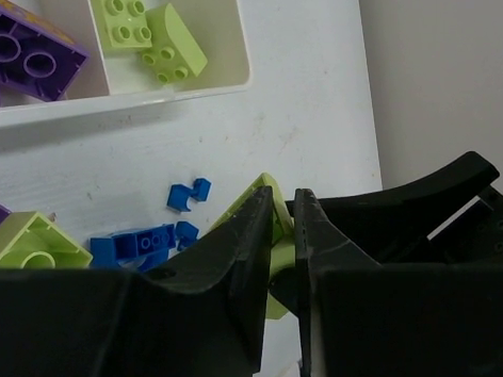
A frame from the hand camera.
**Should the camera swing right or left to carry the purple lego at pixel <39, 60> away from the centre of the view?**
right

**Of the gripper's left or right sides in the wrist camera view, which one has the purple lego at pixel <39, 60>?**
left

